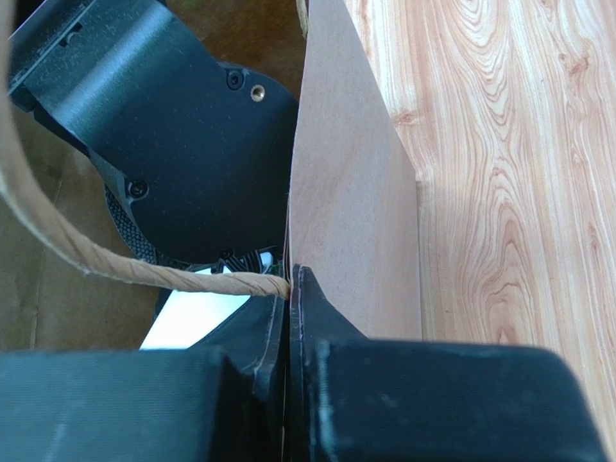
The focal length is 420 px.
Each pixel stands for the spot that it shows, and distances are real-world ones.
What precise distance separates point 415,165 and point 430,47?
5.97 inches

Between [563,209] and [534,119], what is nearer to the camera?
[563,209]

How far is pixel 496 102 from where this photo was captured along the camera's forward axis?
446 mm

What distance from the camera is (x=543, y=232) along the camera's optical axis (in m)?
0.40

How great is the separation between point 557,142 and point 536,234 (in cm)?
9.9

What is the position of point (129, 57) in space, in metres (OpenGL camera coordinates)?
(-0.049, 0.048, -0.111)

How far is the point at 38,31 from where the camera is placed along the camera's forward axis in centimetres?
12.1

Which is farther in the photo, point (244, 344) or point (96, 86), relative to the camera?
point (96, 86)

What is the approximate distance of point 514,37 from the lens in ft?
1.52

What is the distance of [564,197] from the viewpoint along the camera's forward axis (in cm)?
40.2

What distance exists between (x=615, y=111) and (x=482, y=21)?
17.1 cm

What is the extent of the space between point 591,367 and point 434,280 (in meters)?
0.14

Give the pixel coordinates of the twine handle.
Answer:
[26,192]

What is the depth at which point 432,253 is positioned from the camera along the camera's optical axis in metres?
0.42

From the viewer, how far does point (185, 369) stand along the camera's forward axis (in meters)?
0.03

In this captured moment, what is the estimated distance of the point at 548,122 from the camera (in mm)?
427

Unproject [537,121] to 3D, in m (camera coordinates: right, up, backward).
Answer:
(0.233, 0.111, -0.430)

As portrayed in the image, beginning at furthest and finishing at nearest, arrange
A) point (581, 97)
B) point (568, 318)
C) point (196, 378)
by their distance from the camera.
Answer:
point (581, 97) > point (568, 318) > point (196, 378)
